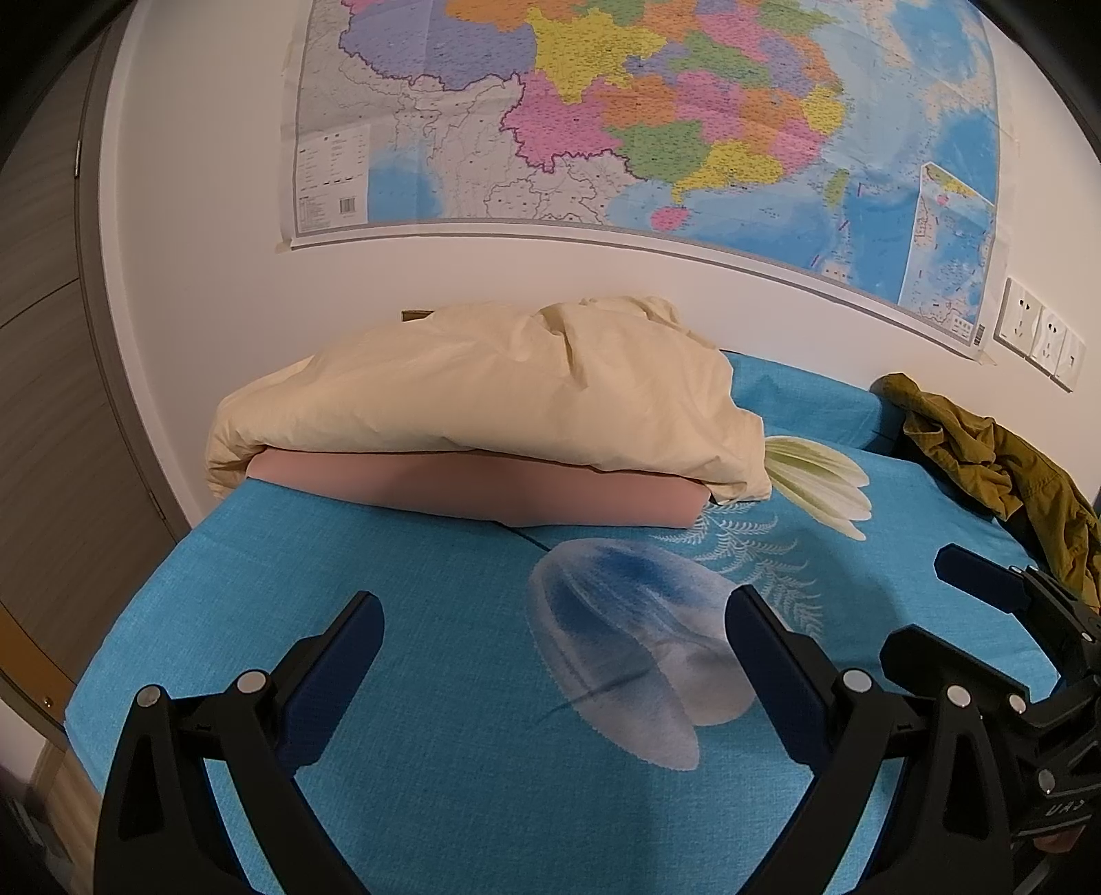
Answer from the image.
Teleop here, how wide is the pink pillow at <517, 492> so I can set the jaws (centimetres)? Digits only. 3.9
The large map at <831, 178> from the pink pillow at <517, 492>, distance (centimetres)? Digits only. 42.7
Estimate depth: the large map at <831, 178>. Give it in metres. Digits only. 0.274
